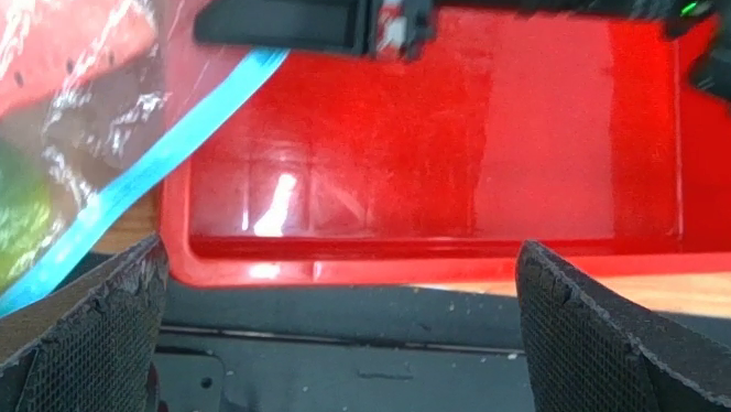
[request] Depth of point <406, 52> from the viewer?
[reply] It's roughly 10.5 inches from the lens.
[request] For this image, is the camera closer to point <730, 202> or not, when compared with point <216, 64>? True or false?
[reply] false
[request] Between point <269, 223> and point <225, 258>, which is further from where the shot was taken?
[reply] Point <269, 223> is further away.
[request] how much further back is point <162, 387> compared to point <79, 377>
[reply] 11.2 inches behind.
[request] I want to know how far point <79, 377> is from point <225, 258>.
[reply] Looks like 10.1 inches.
